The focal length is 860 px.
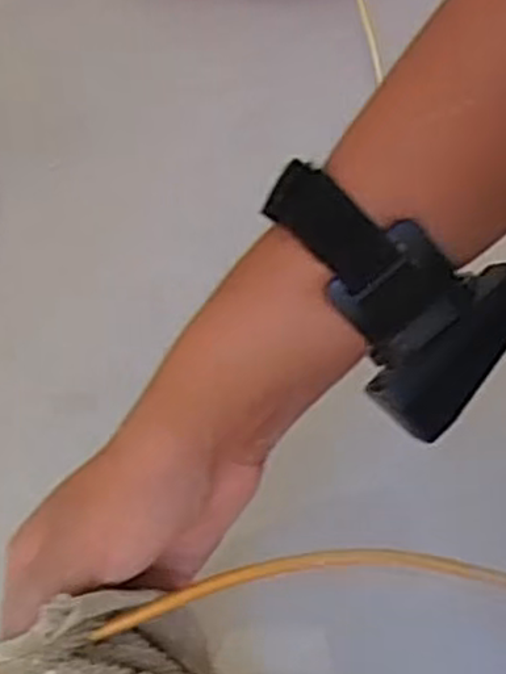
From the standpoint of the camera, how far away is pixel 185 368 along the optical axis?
301mm

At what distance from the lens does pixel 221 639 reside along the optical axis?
41.1 cm

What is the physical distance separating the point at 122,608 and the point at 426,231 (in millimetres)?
165

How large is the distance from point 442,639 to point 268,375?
0.653 feet

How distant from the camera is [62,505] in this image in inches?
11.59

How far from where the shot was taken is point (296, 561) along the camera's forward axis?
322mm

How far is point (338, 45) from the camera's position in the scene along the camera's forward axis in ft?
2.22

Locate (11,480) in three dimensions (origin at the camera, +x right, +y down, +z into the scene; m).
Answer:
(-0.129, 0.076, 0.444)

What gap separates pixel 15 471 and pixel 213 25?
1.258 feet

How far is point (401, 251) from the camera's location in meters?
0.29

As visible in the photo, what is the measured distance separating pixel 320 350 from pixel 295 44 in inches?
17.12

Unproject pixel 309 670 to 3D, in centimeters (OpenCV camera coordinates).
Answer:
(2.8, 16.4, 41.0)

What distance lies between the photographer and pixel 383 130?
286mm

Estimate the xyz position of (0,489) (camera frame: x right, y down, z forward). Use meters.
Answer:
(-0.134, 0.081, 0.441)

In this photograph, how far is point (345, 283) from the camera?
291 mm

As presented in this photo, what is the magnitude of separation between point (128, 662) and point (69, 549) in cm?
5.0

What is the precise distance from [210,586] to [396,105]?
0.18 metres

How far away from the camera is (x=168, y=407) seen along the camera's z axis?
296mm
